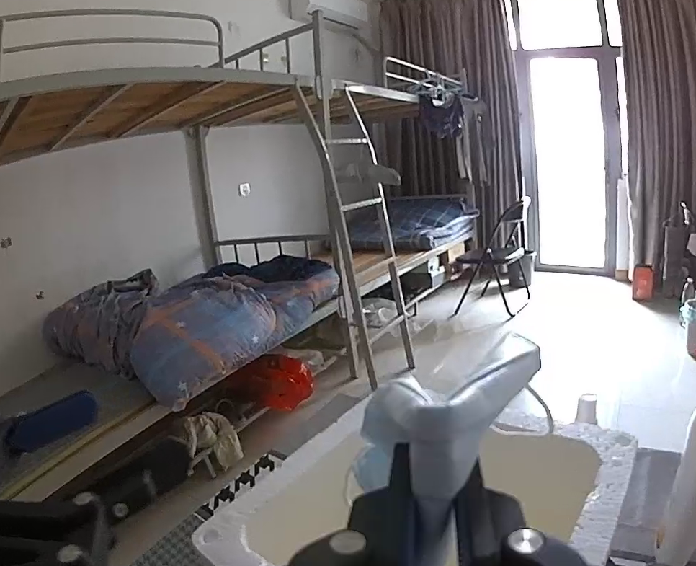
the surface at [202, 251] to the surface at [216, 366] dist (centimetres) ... 145.8
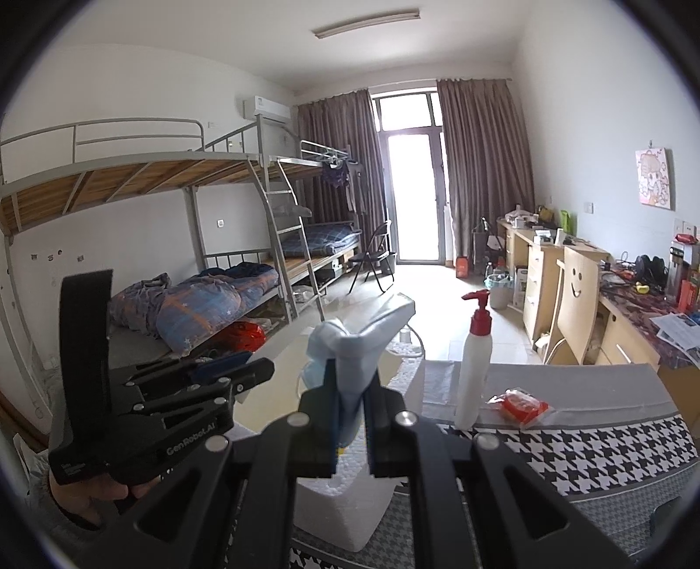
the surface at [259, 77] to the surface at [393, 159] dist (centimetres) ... 233.0
